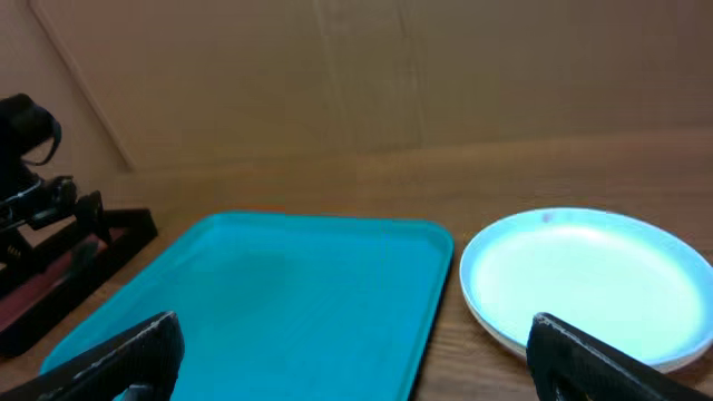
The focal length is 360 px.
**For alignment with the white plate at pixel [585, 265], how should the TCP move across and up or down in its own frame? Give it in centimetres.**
right: 21.3; down: 12.2

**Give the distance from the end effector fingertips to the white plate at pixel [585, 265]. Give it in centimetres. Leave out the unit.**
32.0

